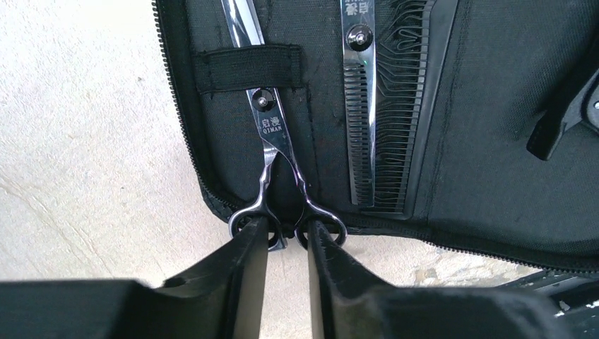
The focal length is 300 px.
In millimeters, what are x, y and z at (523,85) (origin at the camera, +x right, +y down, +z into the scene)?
(78, -31, 107)

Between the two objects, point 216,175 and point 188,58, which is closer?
point 188,58

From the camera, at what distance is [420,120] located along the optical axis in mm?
118

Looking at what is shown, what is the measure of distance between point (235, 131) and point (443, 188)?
0.092 meters

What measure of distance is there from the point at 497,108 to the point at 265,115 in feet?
0.289

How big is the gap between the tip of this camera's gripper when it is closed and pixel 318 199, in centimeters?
2.0

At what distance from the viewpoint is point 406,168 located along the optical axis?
12.8cm

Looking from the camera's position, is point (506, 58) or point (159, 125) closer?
point (506, 58)

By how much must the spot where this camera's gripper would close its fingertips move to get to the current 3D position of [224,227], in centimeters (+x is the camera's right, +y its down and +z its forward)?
(-3.4, 0.5, 1.1)

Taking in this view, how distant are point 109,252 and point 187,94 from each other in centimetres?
11.4

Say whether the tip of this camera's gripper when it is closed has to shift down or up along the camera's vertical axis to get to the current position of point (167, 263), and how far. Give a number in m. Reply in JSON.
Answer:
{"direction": "down", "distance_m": 0.028}

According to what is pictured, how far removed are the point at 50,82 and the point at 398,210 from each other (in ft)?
0.533

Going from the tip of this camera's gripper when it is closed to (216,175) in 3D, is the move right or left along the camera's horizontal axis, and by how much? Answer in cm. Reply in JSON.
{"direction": "left", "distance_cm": 3.2}

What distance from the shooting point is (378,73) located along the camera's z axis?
0.111 m

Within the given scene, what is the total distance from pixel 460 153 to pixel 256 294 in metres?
0.095

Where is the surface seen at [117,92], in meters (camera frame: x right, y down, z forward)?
(-0.081, -0.034, 0.130)

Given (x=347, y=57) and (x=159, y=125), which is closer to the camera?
(x=347, y=57)

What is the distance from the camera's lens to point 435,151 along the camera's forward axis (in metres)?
0.124

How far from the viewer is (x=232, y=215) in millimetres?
142

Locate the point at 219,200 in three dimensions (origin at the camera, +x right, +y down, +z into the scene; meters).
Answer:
(-0.039, 0.013, 0.141)

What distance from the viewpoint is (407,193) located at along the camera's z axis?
0.133m

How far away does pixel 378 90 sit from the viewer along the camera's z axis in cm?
11.4

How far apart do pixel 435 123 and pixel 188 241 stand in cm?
13.6

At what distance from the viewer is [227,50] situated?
11.1cm

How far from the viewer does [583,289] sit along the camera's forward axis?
6.60 inches
